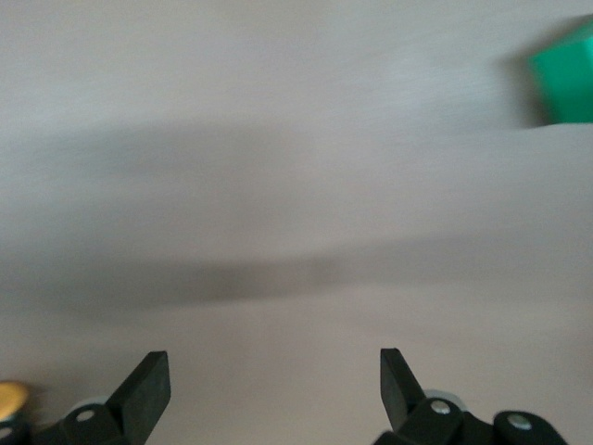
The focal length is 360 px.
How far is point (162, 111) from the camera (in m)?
0.229
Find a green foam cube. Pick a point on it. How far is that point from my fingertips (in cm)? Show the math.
Where the fingertips would meet: pixel (274, 354), depth ≈ 16.4 cm
Green foam cube: pixel (562, 67), depth ≈ 19.9 cm
Ahead = object depth - fingertip depth = 19.9 - 16.4 = 3.5 cm
Right of the fingertips ≈ 15.9 cm
Down from the fingertips ≈ -14.8 cm
Total distance = sqrt(ahead^2 + right^2 + down^2) = sqrt(3.5^2 + 15.9^2 + (-14.8)^2) = 22.0 cm
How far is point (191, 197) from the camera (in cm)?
24.5
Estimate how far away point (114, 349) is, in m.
0.277
